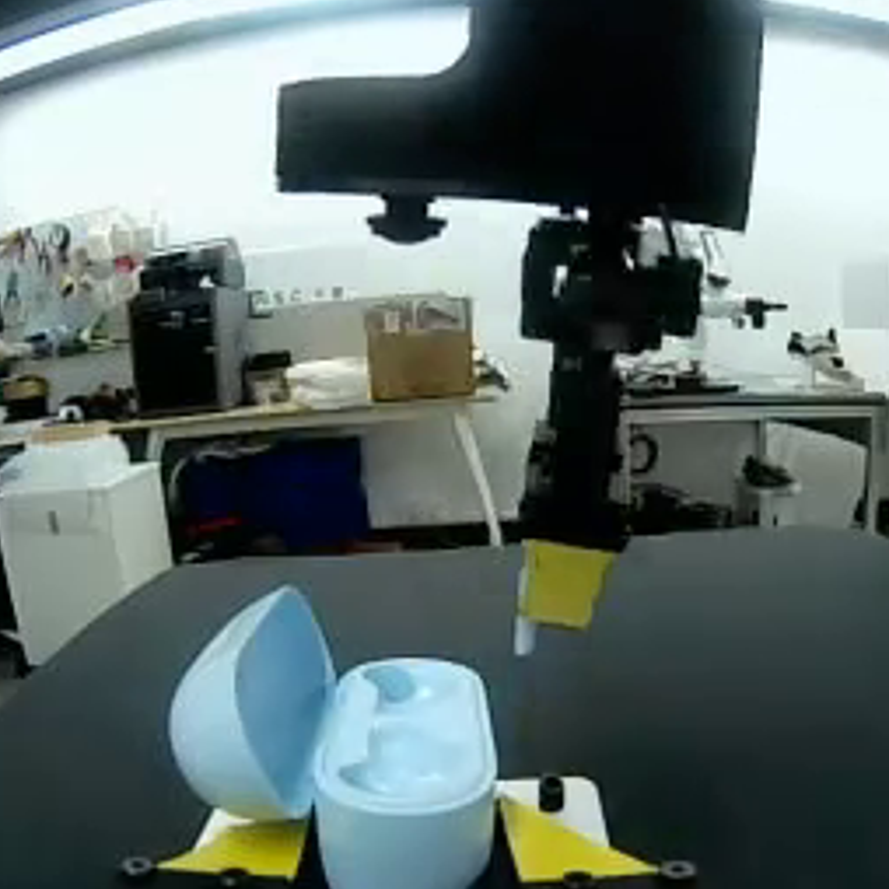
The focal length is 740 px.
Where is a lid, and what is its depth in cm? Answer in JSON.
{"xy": [253, 691], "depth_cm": 10.0}
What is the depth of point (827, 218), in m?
2.704
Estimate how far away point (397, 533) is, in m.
3.200
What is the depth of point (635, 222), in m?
0.141
